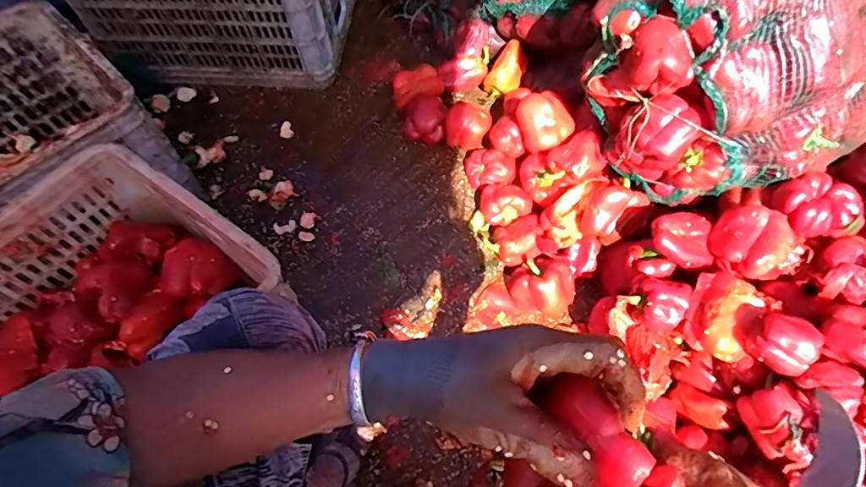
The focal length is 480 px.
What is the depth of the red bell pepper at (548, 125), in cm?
86.4
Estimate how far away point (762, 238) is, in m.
0.610
